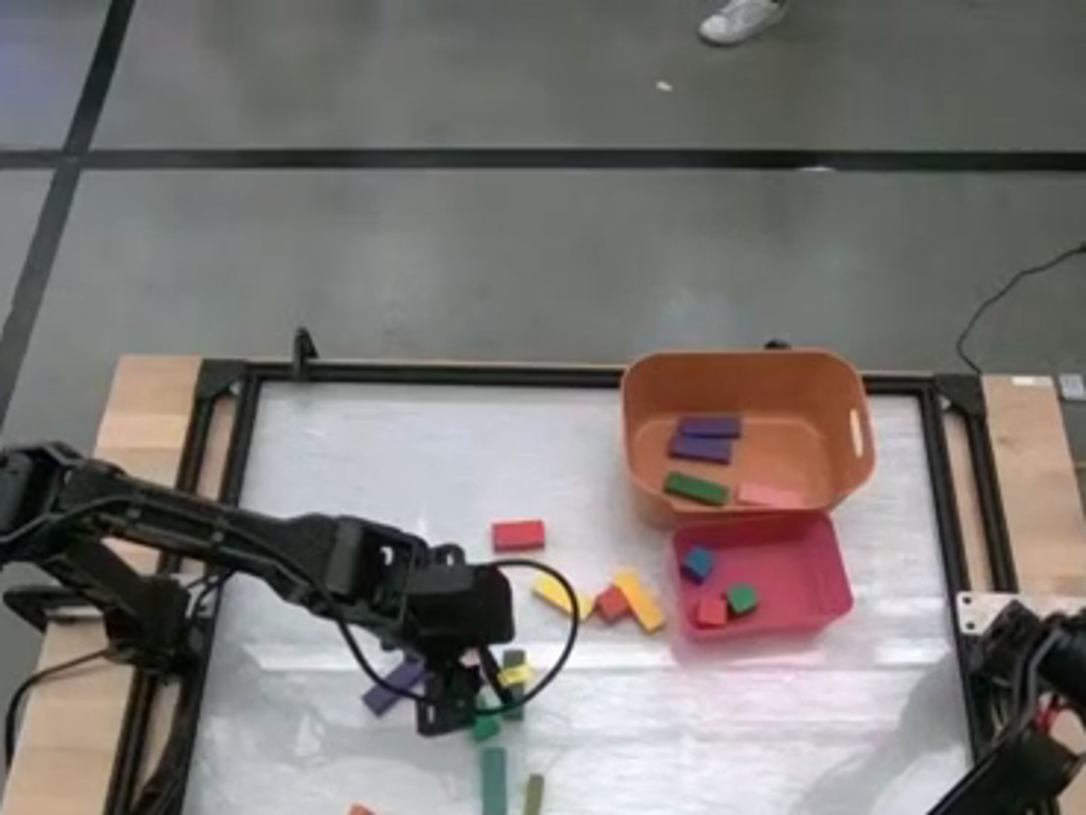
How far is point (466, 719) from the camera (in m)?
0.824
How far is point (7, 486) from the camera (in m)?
0.683
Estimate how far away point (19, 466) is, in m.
0.691
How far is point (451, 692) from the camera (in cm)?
83.5
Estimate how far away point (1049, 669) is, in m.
0.674
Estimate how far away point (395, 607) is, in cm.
73.3
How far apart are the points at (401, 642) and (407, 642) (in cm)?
0.5
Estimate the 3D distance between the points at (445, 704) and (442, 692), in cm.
1.2
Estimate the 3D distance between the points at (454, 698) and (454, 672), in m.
0.032
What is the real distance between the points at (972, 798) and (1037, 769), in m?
0.049
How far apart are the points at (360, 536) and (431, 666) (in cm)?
19.0
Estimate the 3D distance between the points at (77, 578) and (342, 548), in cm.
24.8
